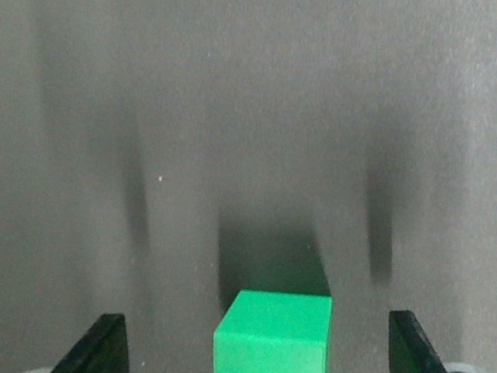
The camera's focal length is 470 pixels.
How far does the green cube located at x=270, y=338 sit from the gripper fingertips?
26 mm
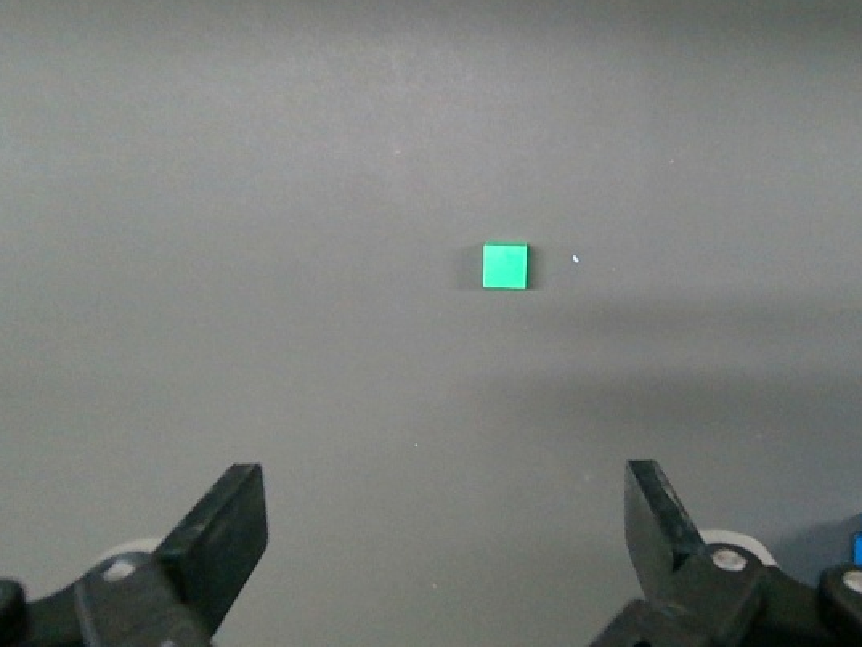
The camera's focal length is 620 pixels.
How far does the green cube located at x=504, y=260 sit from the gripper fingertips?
354 mm
